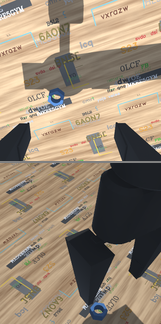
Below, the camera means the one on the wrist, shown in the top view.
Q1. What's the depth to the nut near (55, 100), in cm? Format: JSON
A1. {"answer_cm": 26.1}

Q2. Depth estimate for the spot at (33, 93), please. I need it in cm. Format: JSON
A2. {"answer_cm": 26.0}

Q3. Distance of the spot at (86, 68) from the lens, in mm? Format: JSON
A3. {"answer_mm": 249}

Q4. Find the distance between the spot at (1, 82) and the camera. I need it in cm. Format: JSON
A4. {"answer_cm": 24.9}

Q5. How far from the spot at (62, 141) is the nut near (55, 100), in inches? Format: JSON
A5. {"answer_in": 3.9}

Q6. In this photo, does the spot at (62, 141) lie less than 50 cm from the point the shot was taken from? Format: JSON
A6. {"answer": true}

